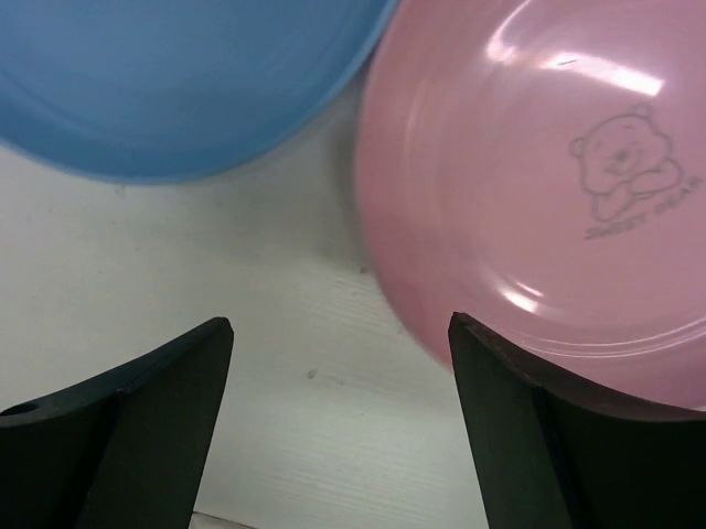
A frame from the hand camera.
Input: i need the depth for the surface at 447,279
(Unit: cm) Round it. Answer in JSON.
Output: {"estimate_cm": 19}
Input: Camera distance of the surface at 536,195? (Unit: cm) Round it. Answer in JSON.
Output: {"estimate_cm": 17}
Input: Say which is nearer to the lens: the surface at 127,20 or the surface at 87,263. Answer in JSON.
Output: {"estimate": "surface at 127,20"}
